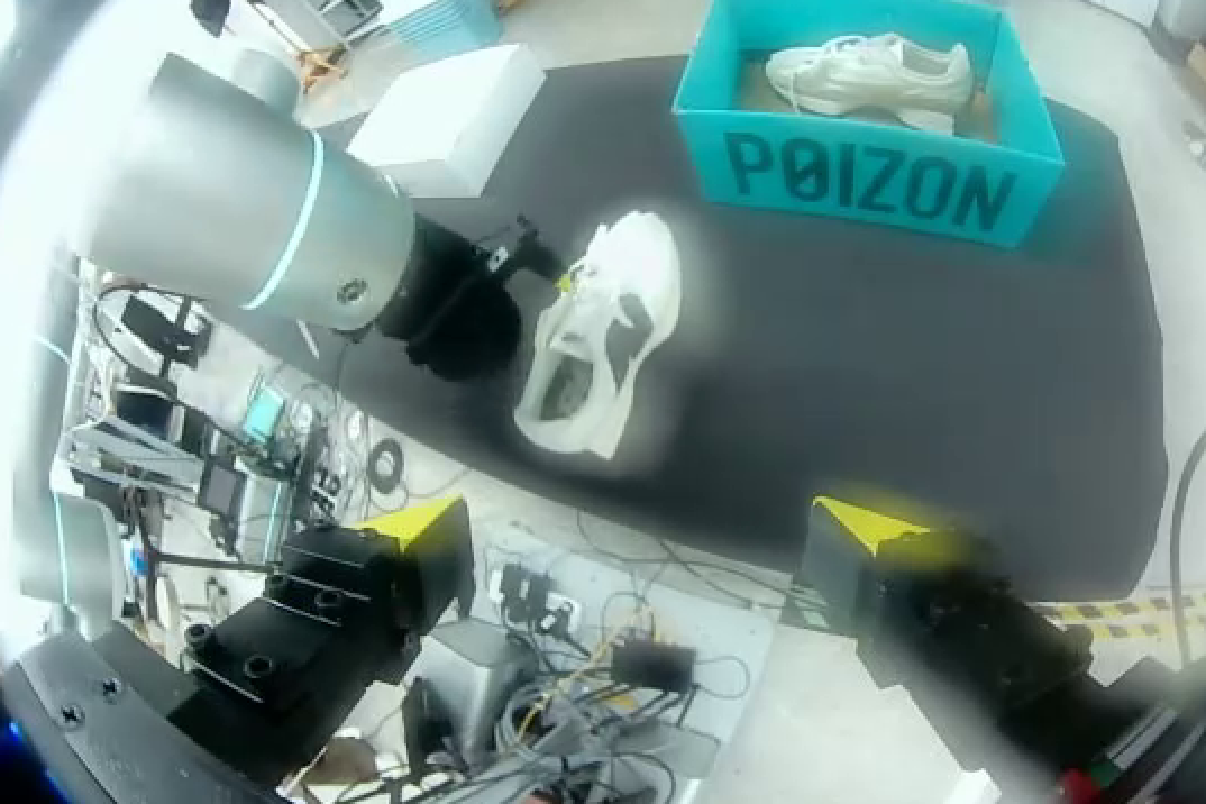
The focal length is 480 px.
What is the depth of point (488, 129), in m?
0.70
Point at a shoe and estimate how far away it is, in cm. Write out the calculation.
Position in the image: (618, 311)
Edges: (546, 447), (657, 219)
Size in pixels = √((657 - 546)² + (447 - 219)²) = 254 px
Real size ≈ 27.8 cm
Distance from the camera = focal length × real size / size in pixels = 480 × 27.8 / 254 = 52.5 cm
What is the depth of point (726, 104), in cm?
57.8
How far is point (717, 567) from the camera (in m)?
1.05
